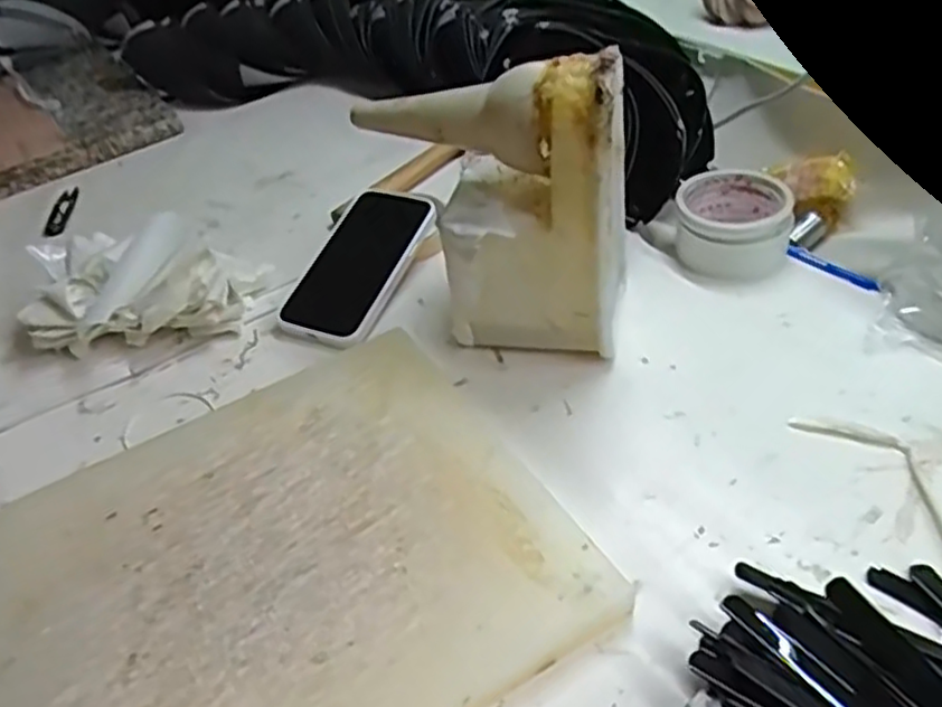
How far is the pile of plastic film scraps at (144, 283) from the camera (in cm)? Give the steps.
Edges: (23, 308), (272, 270)
Physical size ≈ 21.5 cm
Size in the image = √((272 − 23)² + (308 − 270)²) = 252 px
Focal length ≈ 770 px
Distance = focal length × physical size ÷ size in the image = 770 × 21.5 ÷ 252 = 65.7 cm
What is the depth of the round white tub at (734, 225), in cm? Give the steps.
Edges: (677, 223), (794, 223)
Physical size ≈ 9.7 cm
Size in the image = 794 − 677 = 117 px
Distance = focal length × physical size ÷ size in the image = 770 × 9.7 ÷ 117 = 63.8 cm
